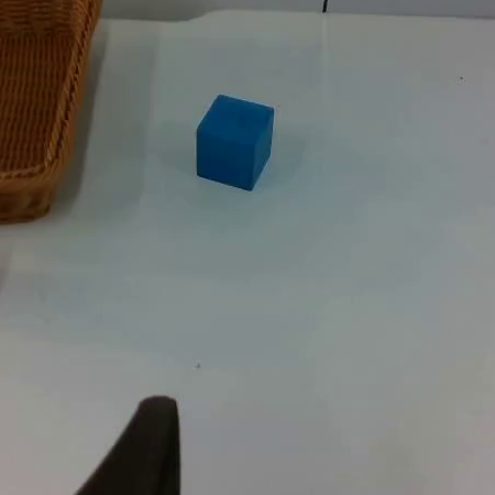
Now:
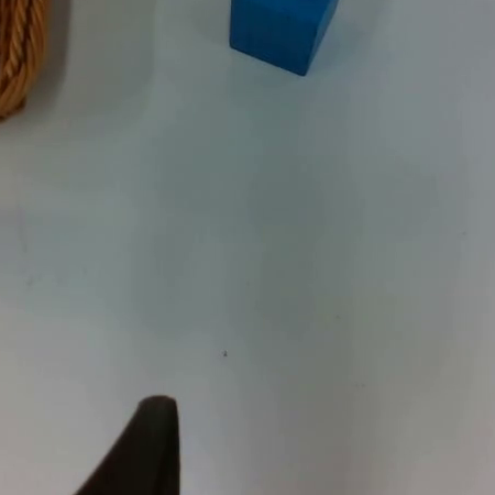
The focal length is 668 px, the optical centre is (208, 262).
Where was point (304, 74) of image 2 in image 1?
[251, 189]
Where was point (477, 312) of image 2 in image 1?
[395, 333]
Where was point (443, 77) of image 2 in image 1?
[350, 191]
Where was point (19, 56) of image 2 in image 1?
[52, 155]
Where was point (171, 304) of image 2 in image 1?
[156, 333]
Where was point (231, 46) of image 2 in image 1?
[198, 175]
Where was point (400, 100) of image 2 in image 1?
[321, 204]
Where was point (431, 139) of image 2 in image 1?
[346, 226]
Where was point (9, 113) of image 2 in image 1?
[38, 215]
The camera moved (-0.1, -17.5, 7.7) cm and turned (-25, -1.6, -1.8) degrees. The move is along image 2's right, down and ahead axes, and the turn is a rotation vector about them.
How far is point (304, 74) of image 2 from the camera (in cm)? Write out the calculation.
In image 1: (251, 189)
Lens distortion: small
Corrected for the turn = (251, 189) rotated by (25, 1.6, 1.8) degrees = (286, -142)
Disparity in y = -142 - 74 = -216 px
Pixels from centre = -142 - 262 = -404 px
Depth = (focal length × move down - pixels from centre × move ahead) / disparity = (668 × (-17.5) - (-404) × 7.7) / (-216) = (-11690 - (-3110.8)) / (-216) = -8579.2 / (-216) = 39.7 cm
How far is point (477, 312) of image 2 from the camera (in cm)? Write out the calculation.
In image 1: (395, 333)
Lens distortion: small
Corrected for the turn = (395, 333) rotated by (25, 1.6, 1.8) degrees = (428, 39)
Disparity in y = 39 - 312 = -273 px
Pixels from centre = 39 - 262 = -223 px
Depth = (focal length × move down - pixels from centre × move ahead) / disparity = (668 × (-17.5) - (-223) × 7.7) / (-273) = (-11690 - (-1717.1)) / (-273) = -9972.9 / (-273) = 36.5 cm
